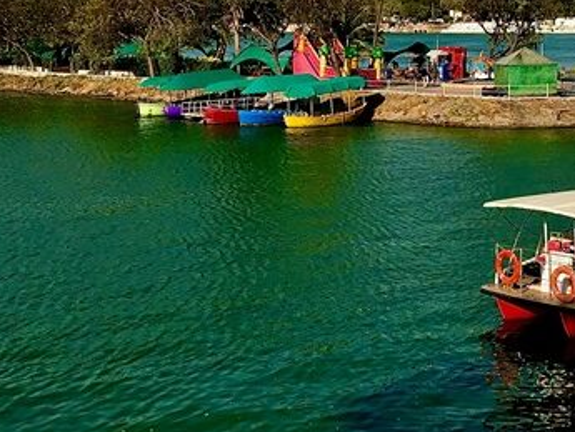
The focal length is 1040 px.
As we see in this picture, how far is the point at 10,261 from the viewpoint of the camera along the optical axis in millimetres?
38803

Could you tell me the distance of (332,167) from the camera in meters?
58.6

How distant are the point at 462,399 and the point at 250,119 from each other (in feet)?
178

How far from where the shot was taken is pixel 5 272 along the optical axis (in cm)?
3715

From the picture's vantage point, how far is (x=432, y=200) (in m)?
47.8

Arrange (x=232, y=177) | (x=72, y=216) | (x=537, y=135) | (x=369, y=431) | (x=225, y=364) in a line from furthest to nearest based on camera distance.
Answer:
(x=537, y=135), (x=232, y=177), (x=72, y=216), (x=225, y=364), (x=369, y=431)

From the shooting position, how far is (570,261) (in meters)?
27.5

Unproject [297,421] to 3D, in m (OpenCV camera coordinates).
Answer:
(0.24, 4.63, 23.50)

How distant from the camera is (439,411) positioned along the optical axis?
23789 mm

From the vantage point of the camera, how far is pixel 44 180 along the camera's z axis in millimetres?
55953

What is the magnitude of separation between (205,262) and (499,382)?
14.9m

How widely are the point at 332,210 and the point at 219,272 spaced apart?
37.2 ft

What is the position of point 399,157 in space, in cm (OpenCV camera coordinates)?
(668, -349, 6164)

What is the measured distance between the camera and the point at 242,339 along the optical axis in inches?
1153

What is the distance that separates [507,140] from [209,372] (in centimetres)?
4433

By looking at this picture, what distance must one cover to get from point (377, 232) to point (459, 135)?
99.7ft

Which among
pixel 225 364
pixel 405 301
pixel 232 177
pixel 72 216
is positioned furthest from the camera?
pixel 232 177

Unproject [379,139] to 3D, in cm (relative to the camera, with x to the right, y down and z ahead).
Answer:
(623, -520, 7009)

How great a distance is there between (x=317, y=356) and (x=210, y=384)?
3.24 metres

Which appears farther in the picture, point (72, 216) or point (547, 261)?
point (72, 216)

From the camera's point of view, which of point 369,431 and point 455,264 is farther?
point 455,264

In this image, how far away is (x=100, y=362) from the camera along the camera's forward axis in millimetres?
27803

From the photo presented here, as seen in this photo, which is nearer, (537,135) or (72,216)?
(72,216)
